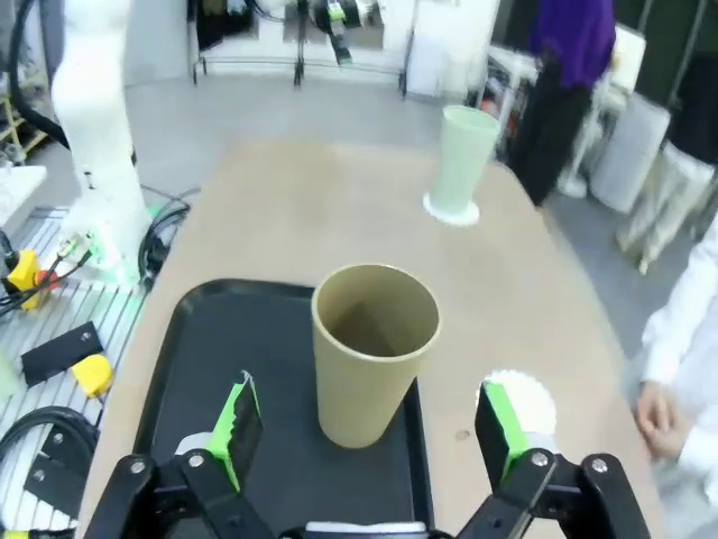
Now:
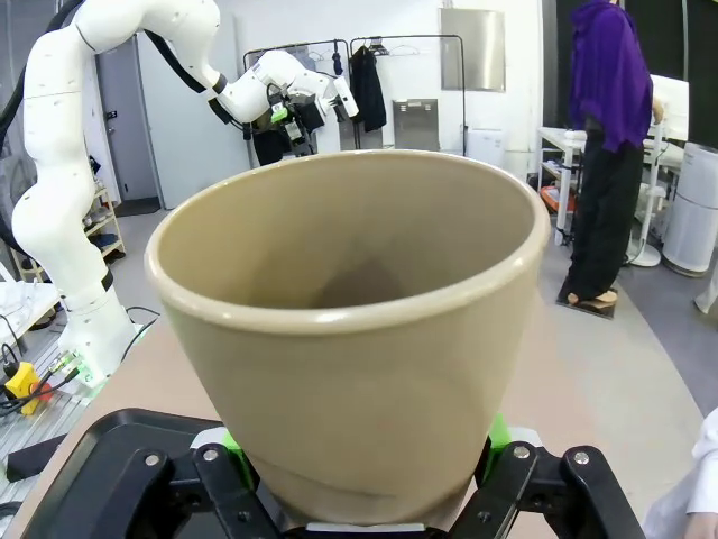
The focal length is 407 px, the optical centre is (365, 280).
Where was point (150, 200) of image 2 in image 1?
hidden
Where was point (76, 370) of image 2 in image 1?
[89, 252]
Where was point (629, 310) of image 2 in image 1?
[554, 228]
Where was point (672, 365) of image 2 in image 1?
[591, 283]
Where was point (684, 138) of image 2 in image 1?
[630, 88]
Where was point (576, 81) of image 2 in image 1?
[542, 17]
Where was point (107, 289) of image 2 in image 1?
[134, 165]
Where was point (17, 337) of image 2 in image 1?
[2, 225]
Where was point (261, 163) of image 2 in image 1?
[201, 46]
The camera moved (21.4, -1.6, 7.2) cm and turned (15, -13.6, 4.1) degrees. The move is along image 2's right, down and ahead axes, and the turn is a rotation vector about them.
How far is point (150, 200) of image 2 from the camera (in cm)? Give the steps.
Same point in image 1: hidden, so can't triangulate
Estimated depth ≈ 429.9 cm
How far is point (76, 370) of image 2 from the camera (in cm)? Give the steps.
Same point in image 1: (89, 252)
Lens distortion: too large to triangulate
Estimated depth ≈ 62.4 cm
